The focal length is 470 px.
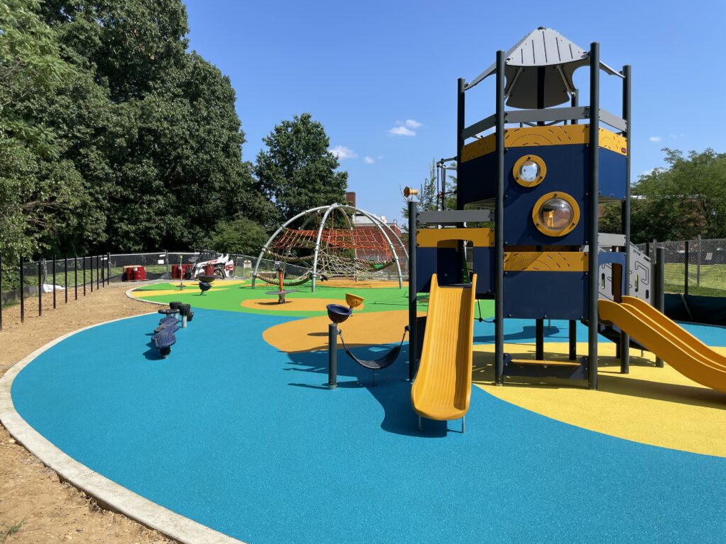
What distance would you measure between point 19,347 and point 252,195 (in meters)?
37.1

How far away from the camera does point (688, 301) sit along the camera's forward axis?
14.6 metres

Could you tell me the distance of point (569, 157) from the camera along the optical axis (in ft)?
23.8

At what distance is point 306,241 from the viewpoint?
29894 mm

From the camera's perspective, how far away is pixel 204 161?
127 feet

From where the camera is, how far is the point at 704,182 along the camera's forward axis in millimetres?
35294

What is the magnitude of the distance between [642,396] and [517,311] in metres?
2.11

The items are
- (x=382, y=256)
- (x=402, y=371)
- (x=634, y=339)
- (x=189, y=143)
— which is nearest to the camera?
(x=634, y=339)

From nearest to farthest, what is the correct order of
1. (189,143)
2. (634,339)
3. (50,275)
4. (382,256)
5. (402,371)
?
1. (634,339)
2. (402,371)
3. (50,275)
4. (382,256)
5. (189,143)

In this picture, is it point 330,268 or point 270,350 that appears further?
point 330,268

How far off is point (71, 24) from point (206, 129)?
36.5 feet

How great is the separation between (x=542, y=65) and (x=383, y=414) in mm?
5942

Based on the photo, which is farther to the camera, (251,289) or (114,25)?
(114,25)

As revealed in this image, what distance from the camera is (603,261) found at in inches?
307

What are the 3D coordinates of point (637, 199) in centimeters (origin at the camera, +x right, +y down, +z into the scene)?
(2317, -610, 4008)

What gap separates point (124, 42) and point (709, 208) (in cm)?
4658

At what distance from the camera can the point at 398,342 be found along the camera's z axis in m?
11.4

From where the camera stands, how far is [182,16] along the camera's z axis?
1580 inches

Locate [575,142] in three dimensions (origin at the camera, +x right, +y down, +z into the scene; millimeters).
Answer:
(3237, -1970, 7232)

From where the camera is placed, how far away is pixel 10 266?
16697 millimetres

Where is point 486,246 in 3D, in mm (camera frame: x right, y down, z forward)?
(1989, -416, 7612)

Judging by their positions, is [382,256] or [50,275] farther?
[382,256]

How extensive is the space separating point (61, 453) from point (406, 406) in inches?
160
